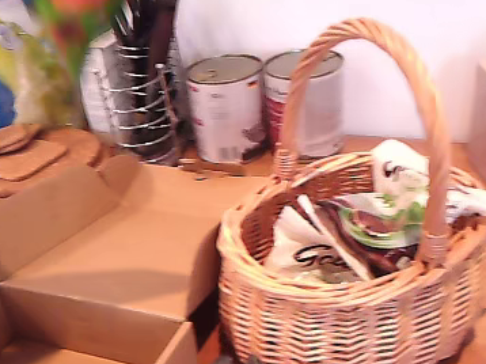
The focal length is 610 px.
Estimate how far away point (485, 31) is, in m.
0.728
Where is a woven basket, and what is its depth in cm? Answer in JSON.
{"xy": [341, 341], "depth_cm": 43.1}
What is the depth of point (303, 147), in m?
0.803
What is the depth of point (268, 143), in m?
0.841
